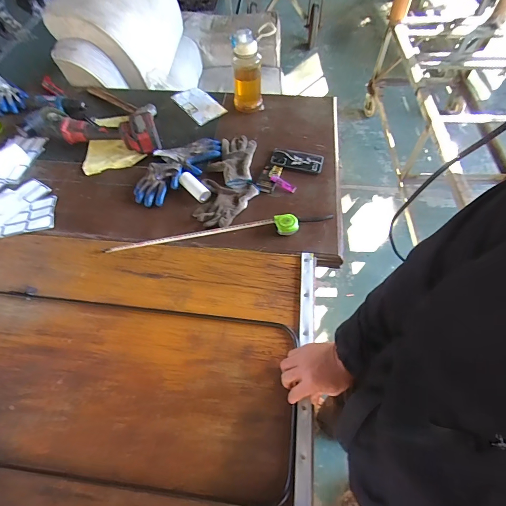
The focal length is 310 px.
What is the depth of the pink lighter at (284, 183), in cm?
92.0
